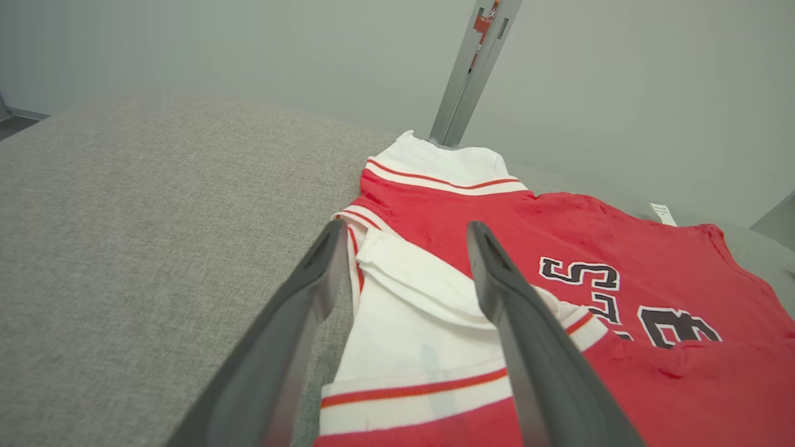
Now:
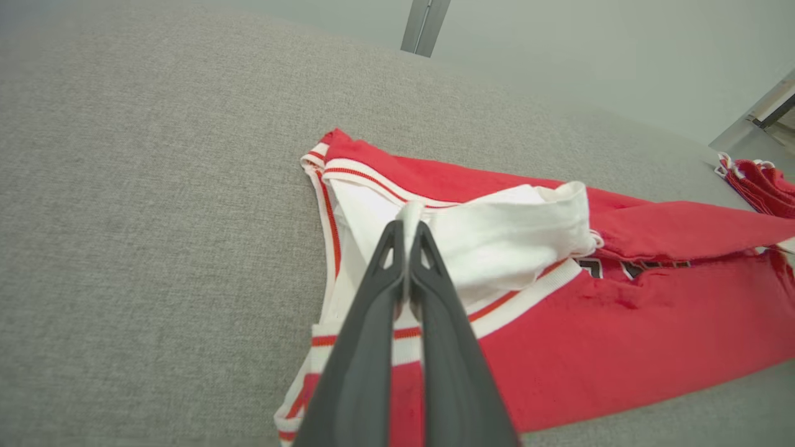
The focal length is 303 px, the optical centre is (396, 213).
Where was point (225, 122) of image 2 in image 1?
[252, 281]
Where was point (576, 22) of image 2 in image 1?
[613, 106]
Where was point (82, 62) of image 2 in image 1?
[92, 188]
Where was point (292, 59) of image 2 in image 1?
[333, 175]
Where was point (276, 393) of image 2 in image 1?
out of view
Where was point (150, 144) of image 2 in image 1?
[153, 326]
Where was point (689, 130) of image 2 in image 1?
[735, 209]
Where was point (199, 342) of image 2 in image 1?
out of view
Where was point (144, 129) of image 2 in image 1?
[149, 299]
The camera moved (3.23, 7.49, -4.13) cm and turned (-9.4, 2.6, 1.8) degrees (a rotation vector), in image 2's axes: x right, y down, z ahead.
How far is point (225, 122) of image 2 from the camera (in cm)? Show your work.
In image 1: (252, 281)
Lens distortion: small
Corrected for the turn = (252, 281) rotated by (9.4, -2.6, -1.8) degrees = (240, 236)
Disparity in y = 236 − 122 = 114 px
Pixels from centre = 236 − 213 = 23 px
Depth = (focal length × move down − pixels from centre × move ahead) ÷ disparity = (303 × 7.49 − 23 × (-4.13)) ÷ 114 = (2269.47 − (-94.99)) ÷ 114 = 2364.46 ÷ 114 = 20.7 cm
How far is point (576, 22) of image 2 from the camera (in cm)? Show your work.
In image 1: (613, 106)
Lens distortion: small
Corrected for the turn = (613, 106) rotated by (9.4, -2.6, -1.8) degrees = (604, 44)
Disparity in x = 604 − 576 = 28 px
Pixels from centre = 604 − 396 = 208 px
Depth = (focal length × move right − pixels from centre × move ahead) ÷ disparity = (303 × 3.23 − 208 × (-4.13)) ÷ 28 = (978.69 − (-859.04)) ÷ 28 = 1837.73 ÷ 28 = 65.6 cm
